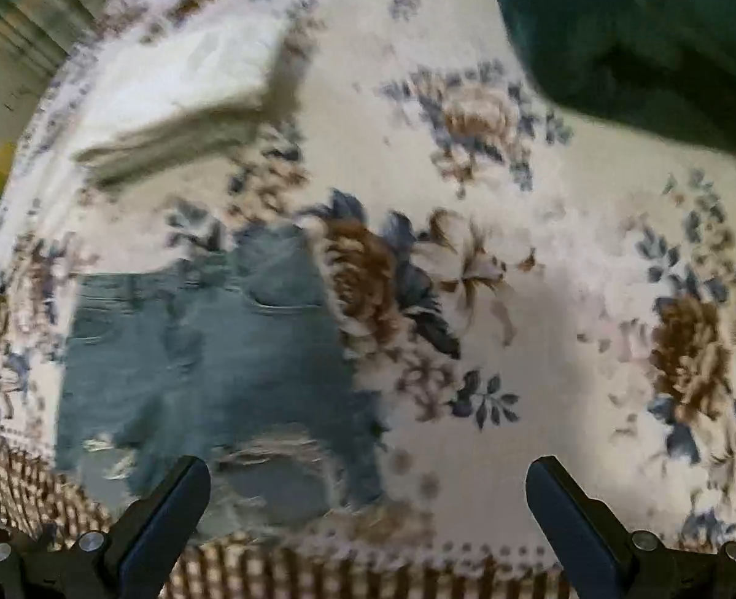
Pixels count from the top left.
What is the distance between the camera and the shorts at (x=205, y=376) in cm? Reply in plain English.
The distance from the camera to the shorts at (x=205, y=376) is 33.7 cm.
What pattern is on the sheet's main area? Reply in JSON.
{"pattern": "floral"}
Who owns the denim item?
The photo doesn't show who owns it, so I can't tell.
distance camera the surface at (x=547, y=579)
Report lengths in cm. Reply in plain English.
The surface at (x=547, y=579) sits 23.8 cm from the camera.
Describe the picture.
A pair of ripped blue denim shorts lies on a flower-printed sheet with a checked border, near a folded pale cloth and a dark green item, with two dark gripper fingers at the bottom.
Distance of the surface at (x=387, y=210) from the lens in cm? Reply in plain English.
Seen from the camera, the surface at (x=387, y=210) lies at a depth of 35.3 cm.
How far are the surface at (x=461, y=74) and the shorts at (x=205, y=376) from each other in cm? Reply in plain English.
The surface at (x=461, y=74) and the shorts at (x=205, y=376) sit about 43.6 cm from each other.
